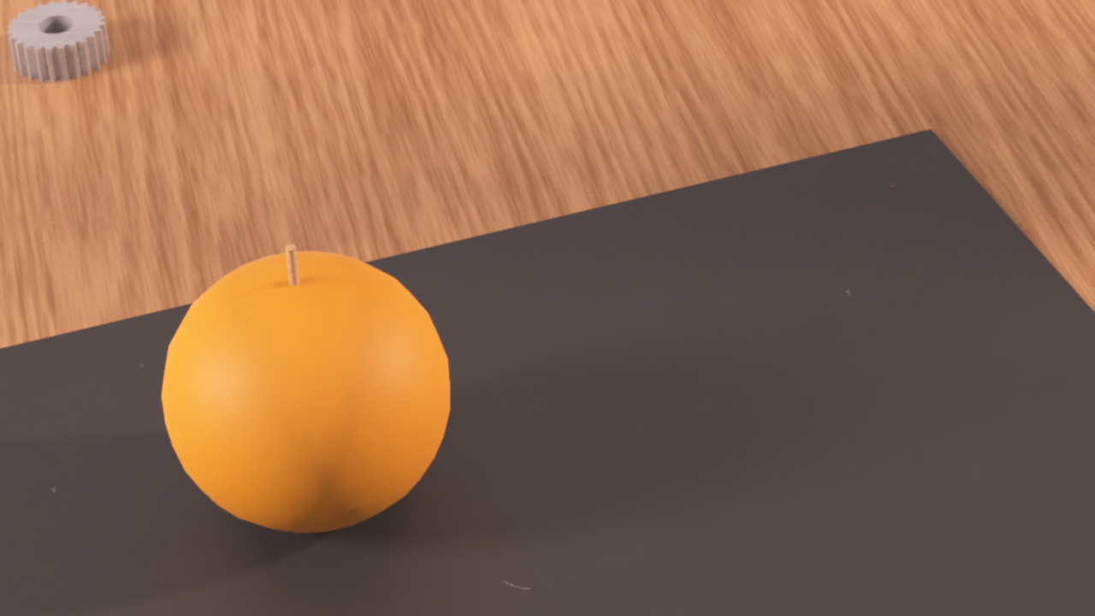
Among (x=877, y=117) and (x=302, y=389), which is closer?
(x=302, y=389)

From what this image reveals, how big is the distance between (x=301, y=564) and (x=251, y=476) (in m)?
0.034

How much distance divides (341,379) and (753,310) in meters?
0.150

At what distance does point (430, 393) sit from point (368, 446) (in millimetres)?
22

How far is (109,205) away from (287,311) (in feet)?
0.573

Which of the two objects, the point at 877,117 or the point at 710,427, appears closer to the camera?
the point at 710,427

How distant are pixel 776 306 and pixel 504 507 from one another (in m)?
0.109

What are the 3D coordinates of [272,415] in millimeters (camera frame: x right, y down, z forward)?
(-64, 25, 709)

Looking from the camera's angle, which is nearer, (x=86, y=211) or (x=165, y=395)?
(x=165, y=395)

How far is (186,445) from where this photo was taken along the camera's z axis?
2.379ft

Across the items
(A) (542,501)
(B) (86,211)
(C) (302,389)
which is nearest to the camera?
(C) (302,389)

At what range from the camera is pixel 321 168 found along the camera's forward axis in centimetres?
88.8

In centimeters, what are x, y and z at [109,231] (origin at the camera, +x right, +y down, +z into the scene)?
(-12.4, -2.2, 86.6)

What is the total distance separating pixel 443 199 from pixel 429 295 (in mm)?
49

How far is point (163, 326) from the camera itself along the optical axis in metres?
0.825

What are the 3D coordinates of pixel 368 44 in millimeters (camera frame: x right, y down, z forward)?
(-55, -82, 945)

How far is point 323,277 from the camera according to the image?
0.727 m

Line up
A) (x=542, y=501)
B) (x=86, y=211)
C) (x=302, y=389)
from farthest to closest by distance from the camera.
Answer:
1. (x=86, y=211)
2. (x=542, y=501)
3. (x=302, y=389)

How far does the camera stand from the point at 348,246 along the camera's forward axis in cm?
85.4

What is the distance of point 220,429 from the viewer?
71.5cm

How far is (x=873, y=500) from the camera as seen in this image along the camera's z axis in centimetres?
75.0

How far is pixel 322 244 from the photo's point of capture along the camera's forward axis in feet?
2.806

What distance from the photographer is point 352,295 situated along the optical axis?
723mm
